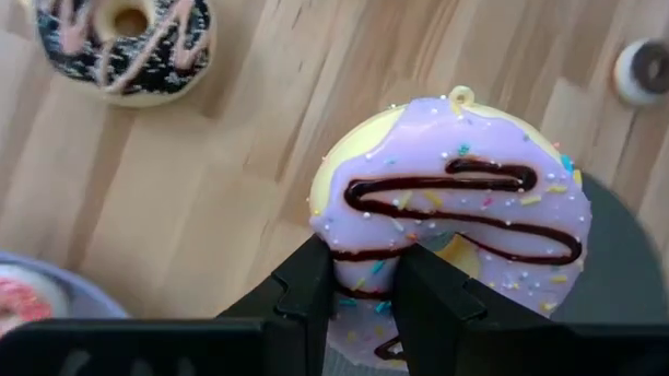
When the purple-iced donut @ (x=450, y=209) and pixel (x=260, y=140) are compared by distance to the camera, the closer is the purple-iced donut @ (x=450, y=209).
The estimated distance from pixel (x=260, y=140) to the purple-iced donut @ (x=450, y=209) is 155 mm.
The range from the camera to pixel (x=438, y=25) is 245 mm.
The 3D distance between pixel (x=430, y=143) and pixel (x=599, y=35) comes to 304 mm.
